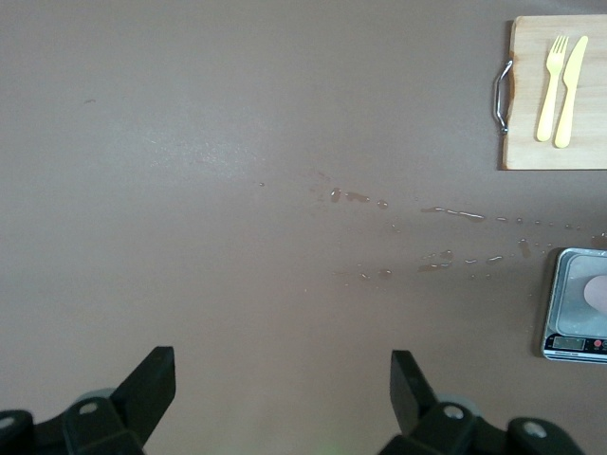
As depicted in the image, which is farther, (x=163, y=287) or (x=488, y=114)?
(x=163, y=287)

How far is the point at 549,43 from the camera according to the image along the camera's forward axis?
0.578m

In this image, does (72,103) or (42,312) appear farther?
(42,312)

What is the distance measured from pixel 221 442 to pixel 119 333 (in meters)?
0.282

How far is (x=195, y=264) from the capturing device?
648 mm

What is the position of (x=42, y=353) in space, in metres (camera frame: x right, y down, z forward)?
(-0.488, 0.224, 0.672)

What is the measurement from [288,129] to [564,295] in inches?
21.31

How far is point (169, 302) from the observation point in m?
0.658

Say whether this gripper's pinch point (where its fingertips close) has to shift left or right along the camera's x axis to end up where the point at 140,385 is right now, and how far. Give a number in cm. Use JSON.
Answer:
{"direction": "left", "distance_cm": 4.4}

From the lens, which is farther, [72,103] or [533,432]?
[72,103]

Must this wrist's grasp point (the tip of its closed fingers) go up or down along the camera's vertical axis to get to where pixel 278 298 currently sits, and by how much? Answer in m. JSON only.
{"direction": "down", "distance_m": 0.056}

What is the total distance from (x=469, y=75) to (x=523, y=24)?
0.107 metres

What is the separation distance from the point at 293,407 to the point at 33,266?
0.534 meters

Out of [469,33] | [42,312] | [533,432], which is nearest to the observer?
[533,432]

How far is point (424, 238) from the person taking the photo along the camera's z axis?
0.639 metres

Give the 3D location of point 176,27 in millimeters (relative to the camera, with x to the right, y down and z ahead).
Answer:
(-210, -330, 590)

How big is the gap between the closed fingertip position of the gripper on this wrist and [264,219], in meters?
0.483

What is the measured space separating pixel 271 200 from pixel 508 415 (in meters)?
0.598

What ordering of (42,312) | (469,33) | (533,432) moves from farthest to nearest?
1. (42,312)
2. (469,33)
3. (533,432)

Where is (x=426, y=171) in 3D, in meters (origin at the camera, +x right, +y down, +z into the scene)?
(0.203, -0.103, 0.622)

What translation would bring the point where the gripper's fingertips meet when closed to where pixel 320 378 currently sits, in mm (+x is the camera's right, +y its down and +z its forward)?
(35, 210, 513)

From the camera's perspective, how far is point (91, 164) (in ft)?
2.043

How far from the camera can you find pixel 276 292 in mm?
654

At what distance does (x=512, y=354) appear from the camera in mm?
669

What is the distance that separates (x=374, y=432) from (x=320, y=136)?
1.828ft

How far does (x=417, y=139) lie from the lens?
61.5 cm

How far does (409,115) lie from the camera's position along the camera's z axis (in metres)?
0.609
